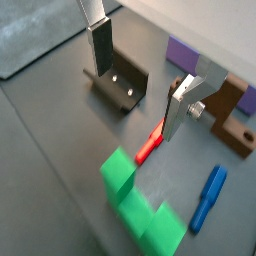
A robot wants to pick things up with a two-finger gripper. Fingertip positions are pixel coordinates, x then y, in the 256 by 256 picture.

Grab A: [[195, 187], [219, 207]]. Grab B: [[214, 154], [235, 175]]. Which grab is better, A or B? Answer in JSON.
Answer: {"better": "A", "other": "misses"}

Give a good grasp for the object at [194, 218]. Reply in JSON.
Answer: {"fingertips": [[194, 187], [218, 211]]}

